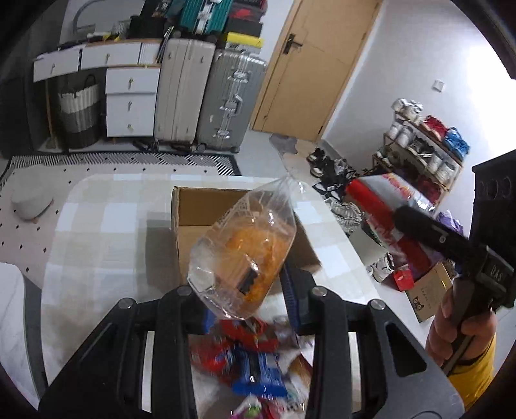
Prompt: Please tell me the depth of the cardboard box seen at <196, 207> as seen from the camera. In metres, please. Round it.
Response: 0.36 m.

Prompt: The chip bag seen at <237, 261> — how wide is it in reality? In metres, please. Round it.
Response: 0.04 m.

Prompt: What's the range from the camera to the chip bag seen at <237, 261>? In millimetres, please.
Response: 84 mm.

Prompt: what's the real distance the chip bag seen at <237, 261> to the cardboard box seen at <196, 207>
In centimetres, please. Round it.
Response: 30 cm.

